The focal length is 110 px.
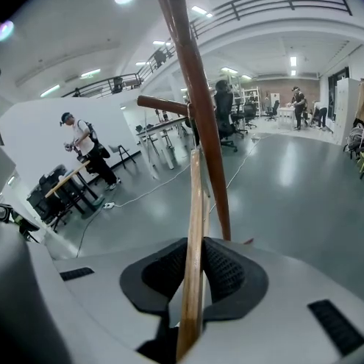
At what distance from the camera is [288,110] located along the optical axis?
109.31 inches

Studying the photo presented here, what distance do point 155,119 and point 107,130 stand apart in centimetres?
236.4

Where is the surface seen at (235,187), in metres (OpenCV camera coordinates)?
(0.599, 0.058, 1.155)

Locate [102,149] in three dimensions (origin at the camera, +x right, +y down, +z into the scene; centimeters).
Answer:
(-164.7, -65.4, 202.4)

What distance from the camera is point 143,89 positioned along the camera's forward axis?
4.391 metres

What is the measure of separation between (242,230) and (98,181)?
3.977 meters

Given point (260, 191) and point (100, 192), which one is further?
point (100, 192)

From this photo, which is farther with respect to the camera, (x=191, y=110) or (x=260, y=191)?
(x=260, y=191)

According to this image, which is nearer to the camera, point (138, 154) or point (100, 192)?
point (100, 192)

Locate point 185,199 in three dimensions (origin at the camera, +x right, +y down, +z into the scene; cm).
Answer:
(4.1, 20.5, 128.1)

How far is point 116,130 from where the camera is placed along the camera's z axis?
11.450 ft

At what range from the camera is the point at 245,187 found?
1090 mm

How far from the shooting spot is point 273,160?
4.391ft

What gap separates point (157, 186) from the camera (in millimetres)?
1740

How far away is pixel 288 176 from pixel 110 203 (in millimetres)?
2626

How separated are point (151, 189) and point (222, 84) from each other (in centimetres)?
193.9

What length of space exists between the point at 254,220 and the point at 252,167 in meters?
0.859

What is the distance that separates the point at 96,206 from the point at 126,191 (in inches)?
25.83

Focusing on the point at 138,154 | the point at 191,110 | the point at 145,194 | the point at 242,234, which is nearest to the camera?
the point at 191,110

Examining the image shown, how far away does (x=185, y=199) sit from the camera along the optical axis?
1286 mm

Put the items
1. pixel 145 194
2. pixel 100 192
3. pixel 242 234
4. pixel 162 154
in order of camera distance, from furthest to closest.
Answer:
pixel 162 154 > pixel 100 192 > pixel 145 194 > pixel 242 234

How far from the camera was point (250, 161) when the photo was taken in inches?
57.74

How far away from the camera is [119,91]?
4354 millimetres
